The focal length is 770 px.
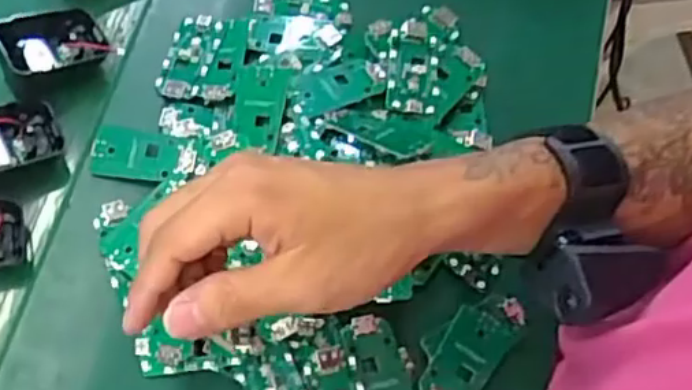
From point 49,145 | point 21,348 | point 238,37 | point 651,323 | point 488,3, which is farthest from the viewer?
point 488,3

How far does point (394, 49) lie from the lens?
51.0cm

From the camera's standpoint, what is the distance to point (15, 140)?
0.442 metres

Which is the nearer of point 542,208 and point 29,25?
point 542,208

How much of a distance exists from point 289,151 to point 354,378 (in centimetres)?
13.6

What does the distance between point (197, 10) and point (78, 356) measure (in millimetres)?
247

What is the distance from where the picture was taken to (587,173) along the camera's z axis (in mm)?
383

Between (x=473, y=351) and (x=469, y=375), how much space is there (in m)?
0.015

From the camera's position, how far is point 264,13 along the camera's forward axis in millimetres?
520

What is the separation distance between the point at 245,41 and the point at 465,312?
0.708 feet

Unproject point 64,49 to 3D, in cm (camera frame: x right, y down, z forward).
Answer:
(-18.1, -9.4, 47.6)

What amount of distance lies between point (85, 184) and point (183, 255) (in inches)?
6.64

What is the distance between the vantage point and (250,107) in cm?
47.2

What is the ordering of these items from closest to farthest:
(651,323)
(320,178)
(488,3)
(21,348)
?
(320,178)
(651,323)
(21,348)
(488,3)

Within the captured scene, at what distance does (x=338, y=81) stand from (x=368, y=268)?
203 millimetres

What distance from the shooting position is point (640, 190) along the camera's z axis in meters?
0.406

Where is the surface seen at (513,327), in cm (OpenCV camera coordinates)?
(9.0, 7.6, 47.1)

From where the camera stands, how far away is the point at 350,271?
12.49 inches

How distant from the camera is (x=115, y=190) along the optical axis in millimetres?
449

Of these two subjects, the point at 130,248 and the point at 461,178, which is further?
the point at 130,248

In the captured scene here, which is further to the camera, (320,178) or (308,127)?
(308,127)

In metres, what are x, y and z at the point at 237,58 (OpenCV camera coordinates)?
(-0.071, -0.088, 0.497)

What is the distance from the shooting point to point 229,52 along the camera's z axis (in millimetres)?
496
